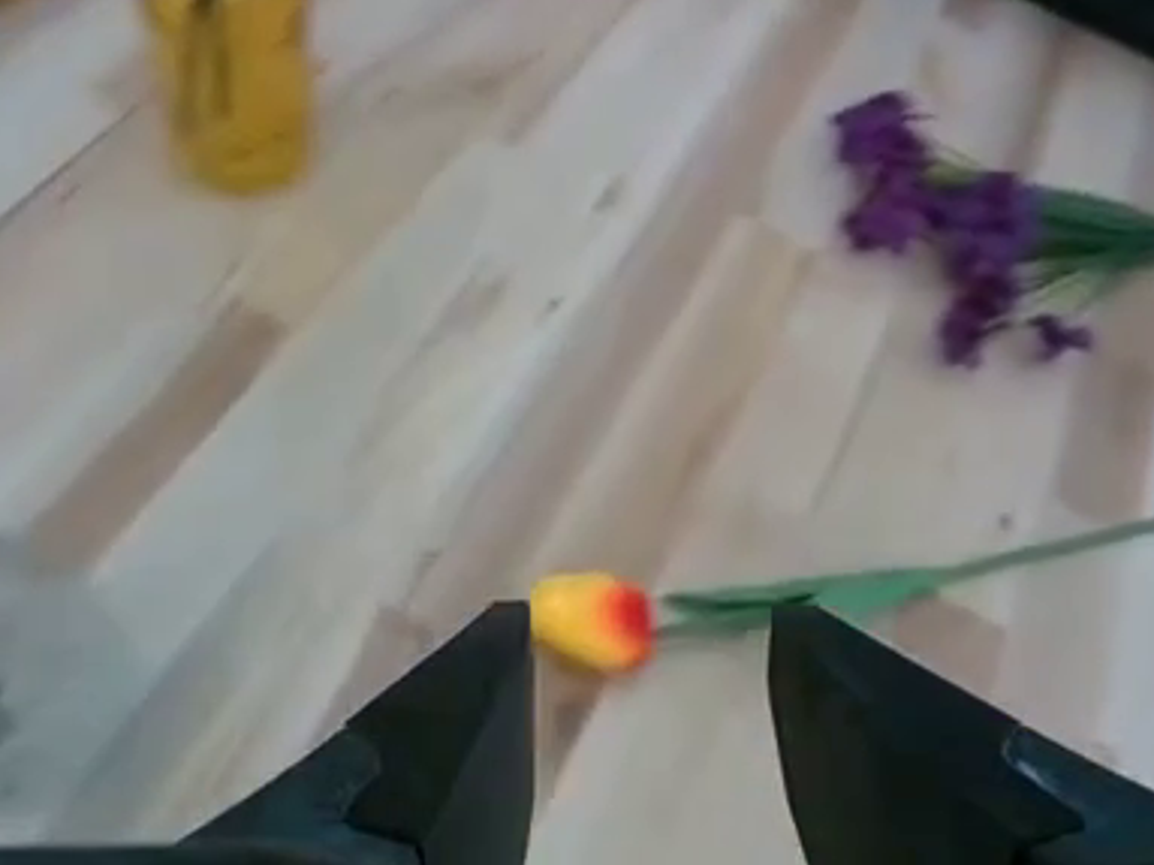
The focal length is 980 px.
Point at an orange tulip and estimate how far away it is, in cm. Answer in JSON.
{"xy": [592, 619], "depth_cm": 33.3}
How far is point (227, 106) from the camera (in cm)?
39.6
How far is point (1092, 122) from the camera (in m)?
0.573
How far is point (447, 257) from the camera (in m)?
0.434
